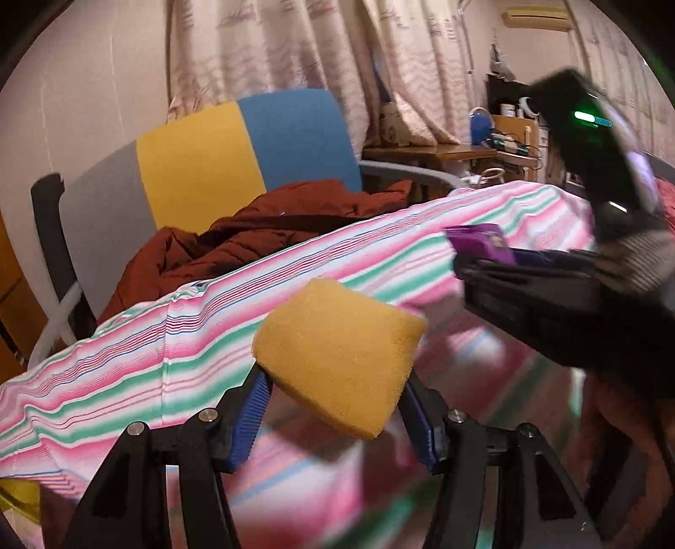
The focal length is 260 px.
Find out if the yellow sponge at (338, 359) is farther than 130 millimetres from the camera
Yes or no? No.
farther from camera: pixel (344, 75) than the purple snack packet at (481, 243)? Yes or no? Yes.
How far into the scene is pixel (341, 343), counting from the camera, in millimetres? 104
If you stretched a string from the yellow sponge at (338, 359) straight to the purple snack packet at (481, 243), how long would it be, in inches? 4.9
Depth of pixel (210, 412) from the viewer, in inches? 2.9
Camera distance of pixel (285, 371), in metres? 0.102
